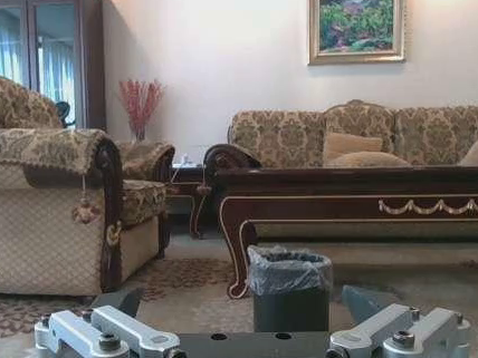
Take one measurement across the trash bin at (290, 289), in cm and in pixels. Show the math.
Actual span ≈ 21.9 cm
Edge pixels: (250, 289), (331, 289)
Apparent span = 331 − 250 = 81 px
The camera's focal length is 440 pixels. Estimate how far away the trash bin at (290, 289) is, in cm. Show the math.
Distance = focal length × actual span / apparent span = 440 × 21.9 / 81 = 119.0 cm
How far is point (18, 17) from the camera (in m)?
3.636
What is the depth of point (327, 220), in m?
1.708
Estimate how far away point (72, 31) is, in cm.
359.9
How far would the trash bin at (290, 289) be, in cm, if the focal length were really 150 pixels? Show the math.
Distance = focal length × actual span / apparent span = 150 × 21.9 / 81 = 40.6 cm
